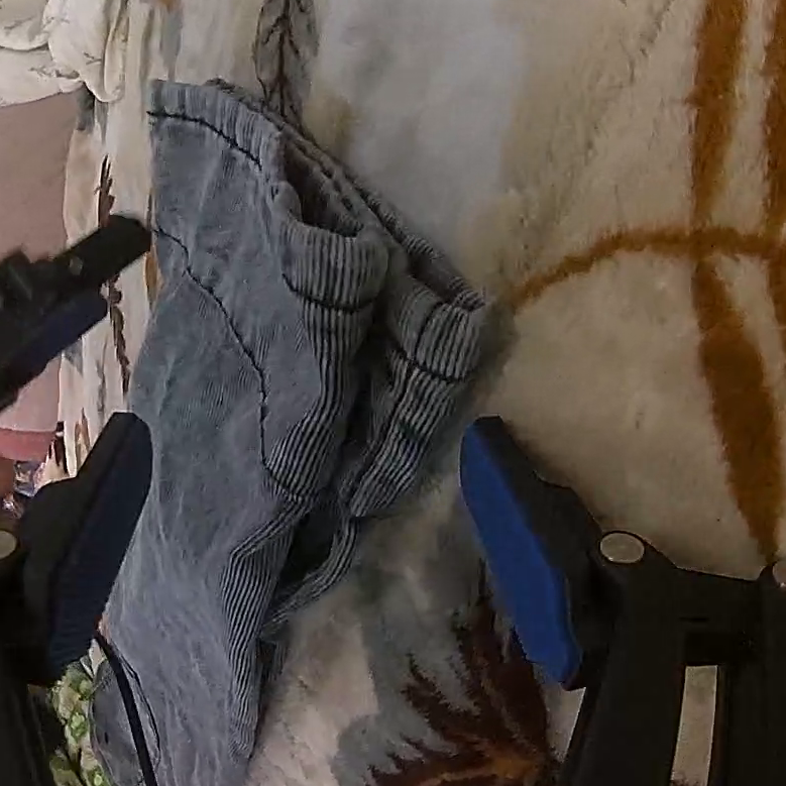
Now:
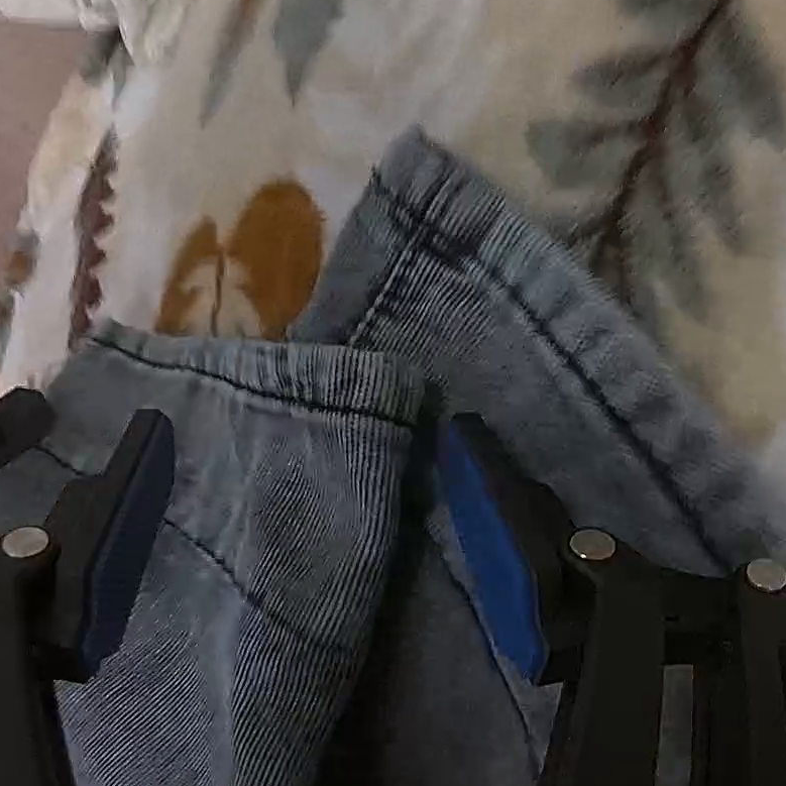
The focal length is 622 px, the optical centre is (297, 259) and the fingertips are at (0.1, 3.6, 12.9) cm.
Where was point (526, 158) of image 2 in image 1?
[253, 67]
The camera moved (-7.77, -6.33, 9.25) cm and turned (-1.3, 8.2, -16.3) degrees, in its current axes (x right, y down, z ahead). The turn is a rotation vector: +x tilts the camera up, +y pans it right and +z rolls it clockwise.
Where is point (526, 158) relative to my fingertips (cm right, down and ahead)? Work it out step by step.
Same point in image 1: (253, 67)
Lens distortion: small
Corrected for the turn = (253, 67) rotated by (1.3, -8.2, 16.3) degrees = (222, 31)
Disparity in x = 222 - 526 = -304 px
Pixels from centre = 222 - 297 = -75 px
Depth = (focal length * move right - pixels from centre * move ahead) / disparity = (622 * (-7.77) - (-75) * 9.25) / (-304) = (-4832.94 - (-693.75)) / (-304) = -4139.19 / (-304) = 13.6 cm
Right of the camera ≈ 5.3 cm
Down from the camera ≈ -2.3 cm
From the fingertips = (right, down, depth) - fingertips = (5.3, -2.3, 13.6) - (0.1, 3.6, 12.9) = (5.2, -5.9, 0.7) cm
Would closing now pinch that exact spot? no
